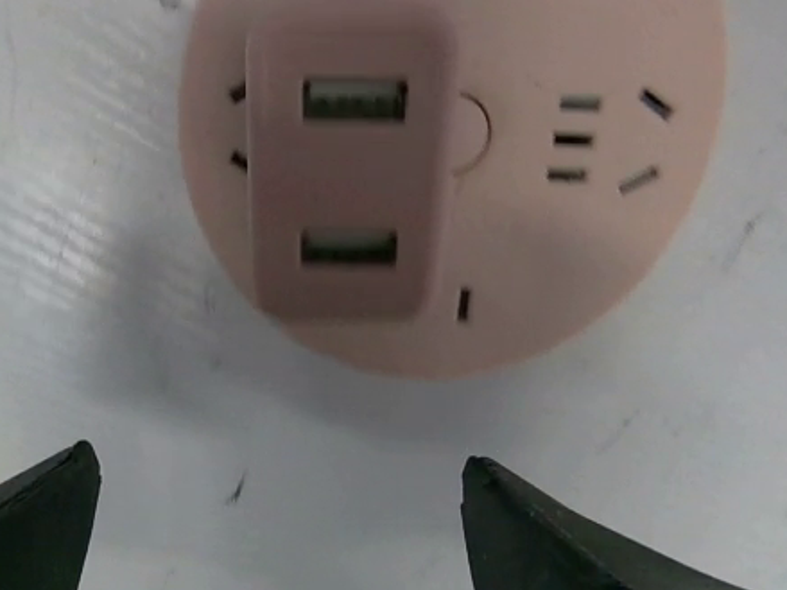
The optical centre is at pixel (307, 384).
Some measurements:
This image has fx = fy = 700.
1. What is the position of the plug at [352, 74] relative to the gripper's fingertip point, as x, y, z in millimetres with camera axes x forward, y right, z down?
(-67, 11, -54)
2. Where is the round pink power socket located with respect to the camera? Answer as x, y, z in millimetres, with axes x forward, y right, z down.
(126, 51, -54)
